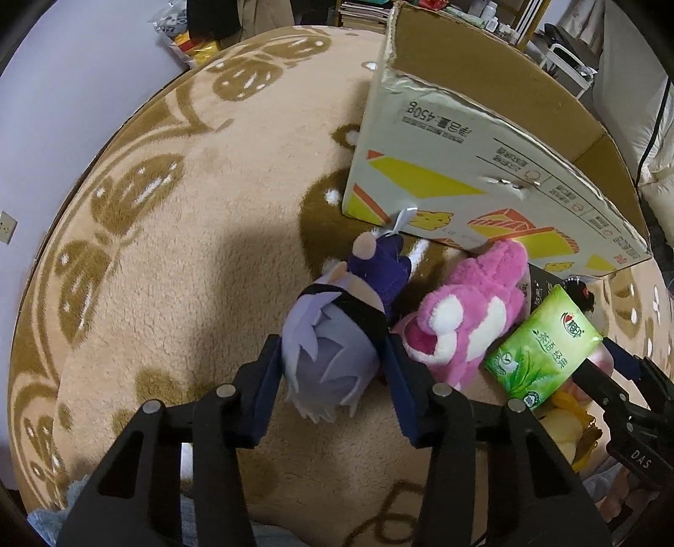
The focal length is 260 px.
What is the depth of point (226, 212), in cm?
16.6
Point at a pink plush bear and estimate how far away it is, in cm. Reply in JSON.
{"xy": [468, 320], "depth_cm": 11.4}
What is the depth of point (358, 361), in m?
0.102
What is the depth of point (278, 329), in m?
0.147
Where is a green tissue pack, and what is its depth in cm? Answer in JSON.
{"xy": [544, 358], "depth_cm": 11.6}
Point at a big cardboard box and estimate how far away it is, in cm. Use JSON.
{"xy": [464, 168], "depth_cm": 9.5}
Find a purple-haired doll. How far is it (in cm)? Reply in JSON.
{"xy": [333, 358], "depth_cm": 9.9}
